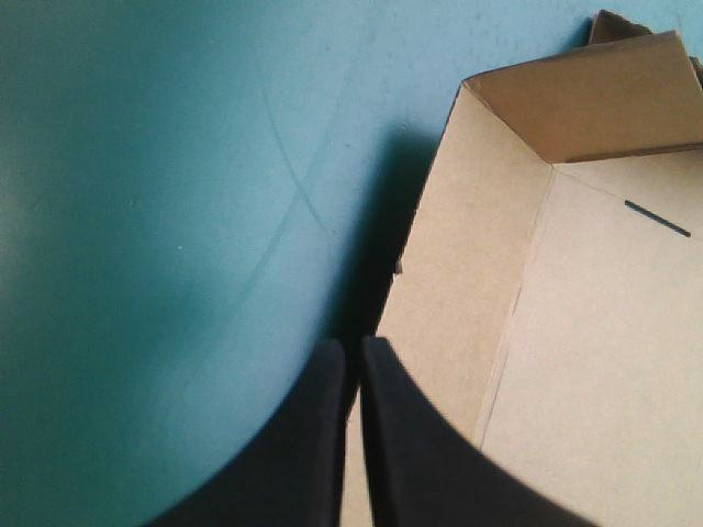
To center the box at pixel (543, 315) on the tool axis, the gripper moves 11cm to the right and 9cm down.
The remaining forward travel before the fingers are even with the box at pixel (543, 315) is 18cm.
